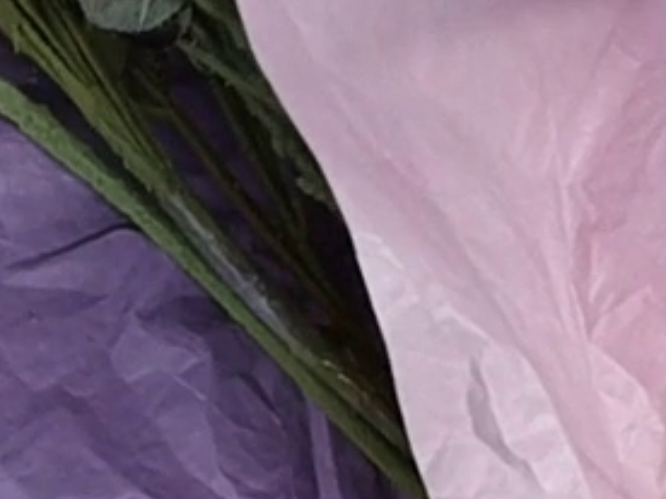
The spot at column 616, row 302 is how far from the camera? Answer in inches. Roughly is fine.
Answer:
around 10 inches
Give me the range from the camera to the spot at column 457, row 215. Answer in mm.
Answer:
around 184 millimeters
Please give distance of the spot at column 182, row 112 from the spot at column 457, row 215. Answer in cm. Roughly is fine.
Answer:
around 7 centimeters
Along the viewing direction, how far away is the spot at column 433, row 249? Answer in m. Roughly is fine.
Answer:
around 0.16 meters
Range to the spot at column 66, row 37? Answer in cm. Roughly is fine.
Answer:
around 18 centimeters
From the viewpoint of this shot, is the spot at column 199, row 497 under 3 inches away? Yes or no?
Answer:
no
